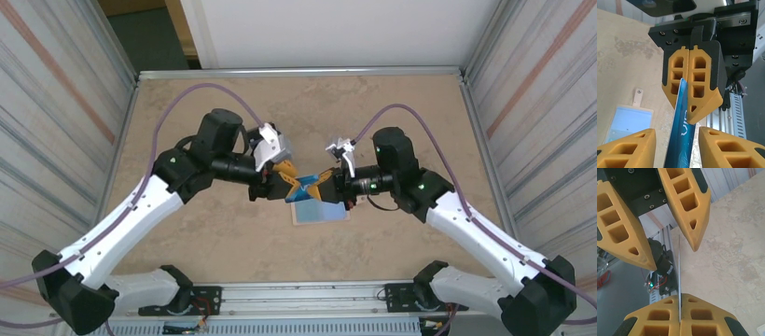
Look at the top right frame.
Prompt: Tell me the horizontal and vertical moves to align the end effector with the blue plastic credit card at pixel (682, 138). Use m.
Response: Right by 0.006 m and down by 0.016 m

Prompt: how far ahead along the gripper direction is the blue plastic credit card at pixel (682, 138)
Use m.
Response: 0.010 m

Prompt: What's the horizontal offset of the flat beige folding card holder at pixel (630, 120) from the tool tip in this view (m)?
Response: Left by 0.120 m

